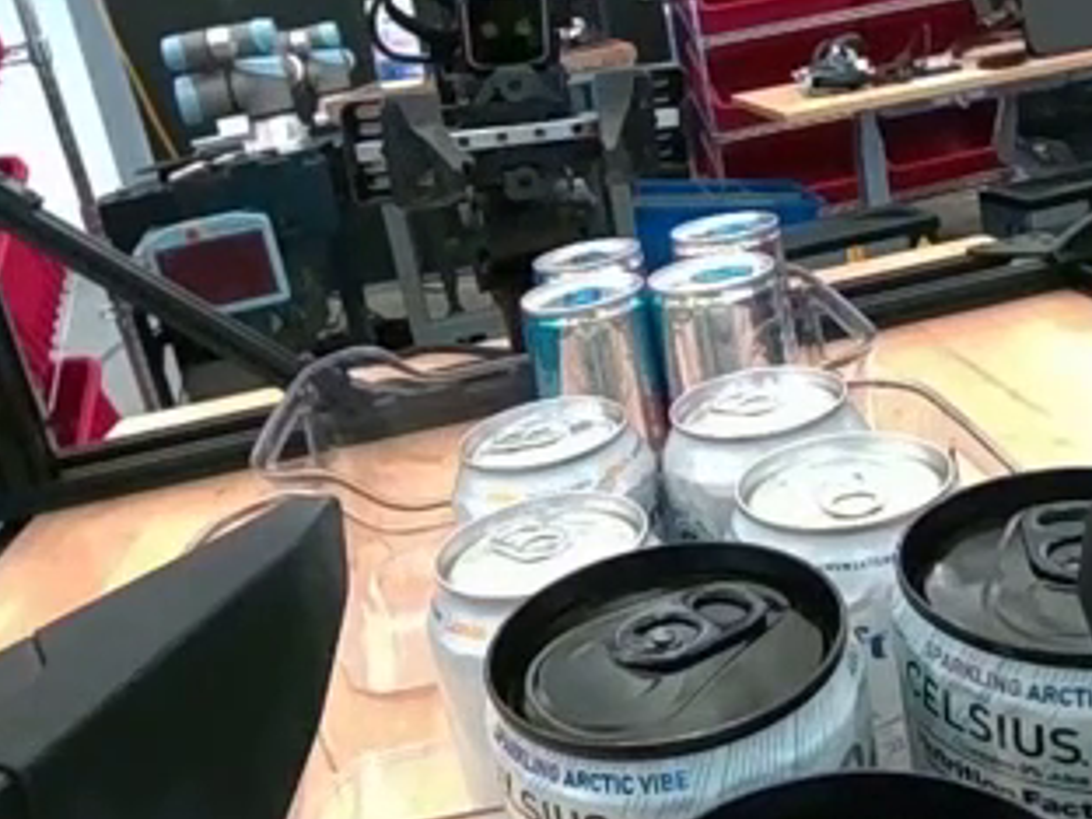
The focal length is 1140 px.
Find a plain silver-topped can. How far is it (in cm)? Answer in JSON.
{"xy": [757, 407], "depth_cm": 34.4}
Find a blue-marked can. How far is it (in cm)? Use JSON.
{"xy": [586, 320], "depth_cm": 46.2}
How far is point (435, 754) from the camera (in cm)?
41.2
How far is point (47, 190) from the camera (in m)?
2.527
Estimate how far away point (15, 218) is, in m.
0.707
